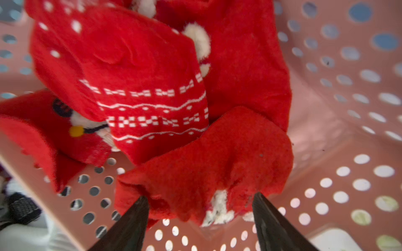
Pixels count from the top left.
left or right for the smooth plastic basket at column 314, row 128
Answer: Right.
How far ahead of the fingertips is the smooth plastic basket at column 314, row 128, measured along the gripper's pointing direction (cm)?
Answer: 5.1 cm.
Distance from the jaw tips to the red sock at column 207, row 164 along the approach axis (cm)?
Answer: 1.2 cm.
